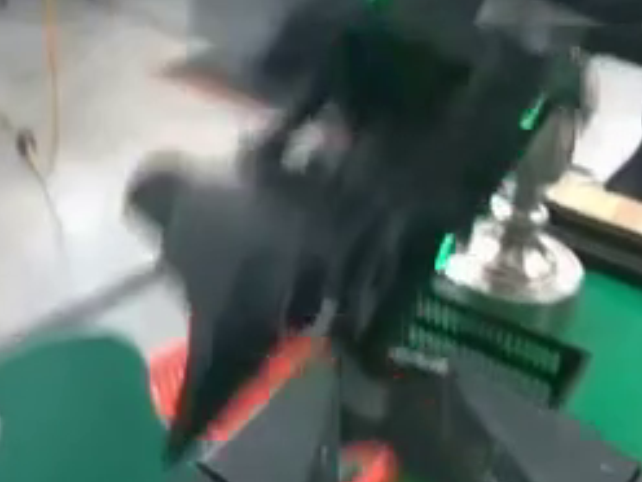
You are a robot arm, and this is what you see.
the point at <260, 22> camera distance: 24.5 centimeters
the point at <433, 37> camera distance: 26.0 centimeters
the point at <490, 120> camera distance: 28.8 centimeters
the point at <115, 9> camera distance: 422.1 centimeters
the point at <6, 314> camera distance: 199.5 centimeters
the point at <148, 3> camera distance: 436.2 centimeters
